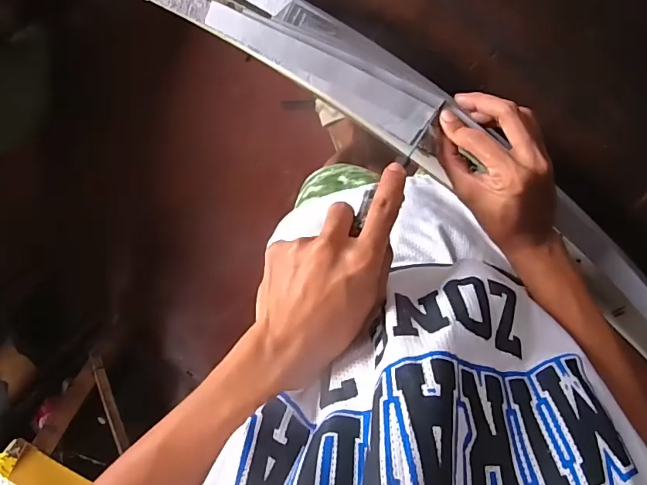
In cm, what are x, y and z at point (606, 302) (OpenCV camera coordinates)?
(32.6, 6.1, 47.3)

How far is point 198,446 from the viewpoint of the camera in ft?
0.937

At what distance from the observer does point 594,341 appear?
336 millimetres

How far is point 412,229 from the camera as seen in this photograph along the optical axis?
438mm

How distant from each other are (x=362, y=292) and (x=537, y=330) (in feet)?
0.431

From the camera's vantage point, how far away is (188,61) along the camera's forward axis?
3.883 ft

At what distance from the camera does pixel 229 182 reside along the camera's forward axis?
1.387 m

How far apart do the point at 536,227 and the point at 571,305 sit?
6.9 cm

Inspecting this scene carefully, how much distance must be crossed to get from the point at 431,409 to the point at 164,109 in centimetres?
123.9

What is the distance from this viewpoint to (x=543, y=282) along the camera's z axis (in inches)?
13.99

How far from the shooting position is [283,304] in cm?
30.8

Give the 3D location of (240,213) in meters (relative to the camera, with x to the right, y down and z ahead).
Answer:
(-0.253, -0.089, 1.438)

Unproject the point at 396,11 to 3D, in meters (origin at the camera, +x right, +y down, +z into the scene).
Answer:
(0.064, -0.200, 0.373)

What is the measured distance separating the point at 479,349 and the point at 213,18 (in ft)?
1.041

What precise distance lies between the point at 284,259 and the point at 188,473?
158 millimetres

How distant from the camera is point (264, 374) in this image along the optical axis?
306mm

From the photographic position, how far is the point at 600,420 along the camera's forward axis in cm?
23.0
